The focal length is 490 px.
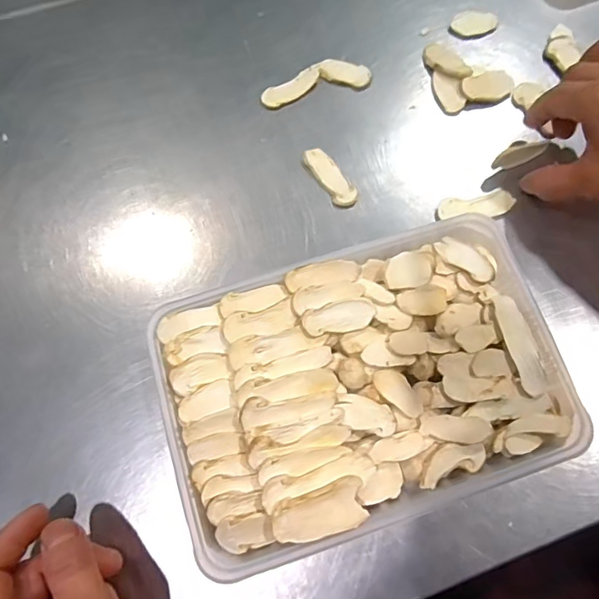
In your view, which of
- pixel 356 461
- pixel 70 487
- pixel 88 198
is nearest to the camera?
pixel 356 461

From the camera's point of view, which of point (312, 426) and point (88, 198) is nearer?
point (312, 426)

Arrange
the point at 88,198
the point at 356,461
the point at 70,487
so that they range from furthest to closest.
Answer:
the point at 88,198 → the point at 70,487 → the point at 356,461

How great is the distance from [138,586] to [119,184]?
0.922 feet

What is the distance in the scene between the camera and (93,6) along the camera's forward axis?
0.42m

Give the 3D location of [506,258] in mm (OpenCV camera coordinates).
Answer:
(134, -26, 308)

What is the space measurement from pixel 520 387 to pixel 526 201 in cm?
13.8

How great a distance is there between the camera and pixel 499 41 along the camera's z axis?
1.282 ft

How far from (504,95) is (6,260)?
38.1cm

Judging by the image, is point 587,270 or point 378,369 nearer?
point 378,369

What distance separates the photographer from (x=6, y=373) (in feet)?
1.07

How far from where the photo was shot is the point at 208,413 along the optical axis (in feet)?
0.93

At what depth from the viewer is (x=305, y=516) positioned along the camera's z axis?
0.853ft

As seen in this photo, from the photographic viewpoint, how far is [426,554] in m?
0.28

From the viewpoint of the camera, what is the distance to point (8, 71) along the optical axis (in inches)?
15.49

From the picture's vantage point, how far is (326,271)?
305 mm

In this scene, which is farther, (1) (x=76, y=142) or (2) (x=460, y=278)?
(1) (x=76, y=142)

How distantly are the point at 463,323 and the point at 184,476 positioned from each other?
18.8 centimetres

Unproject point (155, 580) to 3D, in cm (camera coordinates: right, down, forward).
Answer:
(-8.0, 16.0, 28.4)

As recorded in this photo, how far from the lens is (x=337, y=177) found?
1.164 ft

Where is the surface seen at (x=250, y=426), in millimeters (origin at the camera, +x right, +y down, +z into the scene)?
(-26, 71, 275)

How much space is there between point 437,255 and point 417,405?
99mm

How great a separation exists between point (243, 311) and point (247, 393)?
50mm
